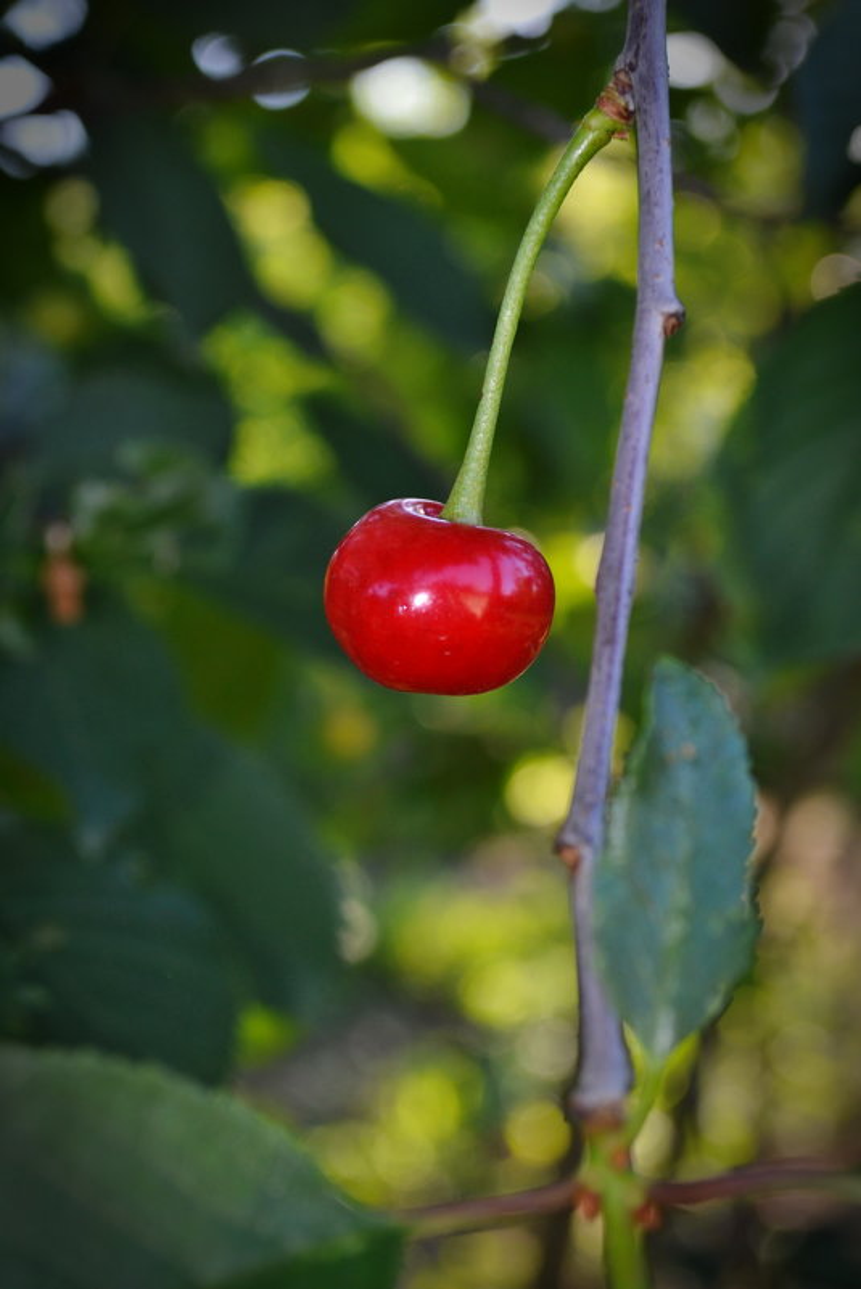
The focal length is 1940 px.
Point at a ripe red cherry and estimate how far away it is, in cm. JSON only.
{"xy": [436, 601], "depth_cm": 17.0}
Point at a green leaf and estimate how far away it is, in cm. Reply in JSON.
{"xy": [676, 866], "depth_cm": 17.5}
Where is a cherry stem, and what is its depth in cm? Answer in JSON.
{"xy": [510, 312], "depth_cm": 15.7}
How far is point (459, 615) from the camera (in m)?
0.169
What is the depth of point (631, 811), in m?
0.174
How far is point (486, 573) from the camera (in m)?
0.171
